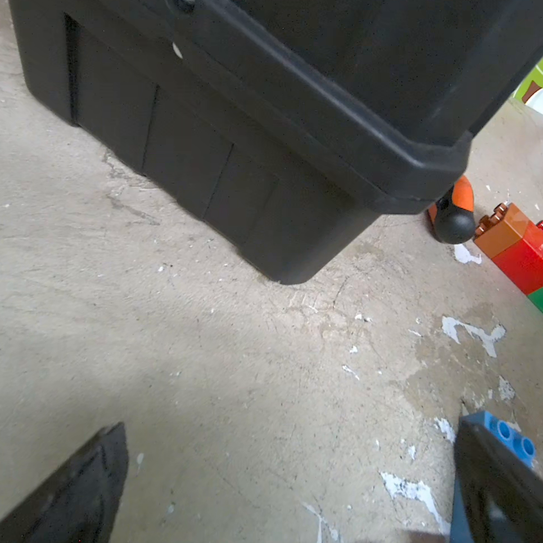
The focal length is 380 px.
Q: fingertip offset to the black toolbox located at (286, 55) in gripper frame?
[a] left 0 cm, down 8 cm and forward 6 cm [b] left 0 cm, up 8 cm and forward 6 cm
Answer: b
